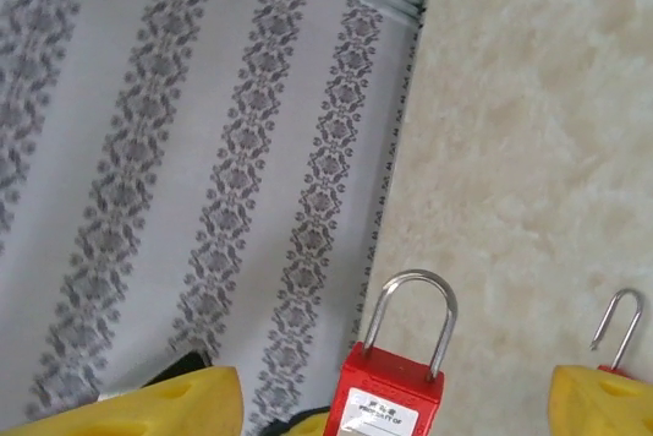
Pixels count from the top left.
Which one's nearer to the gripper jaws — the label or the red padlock at 620,294?
Answer: label
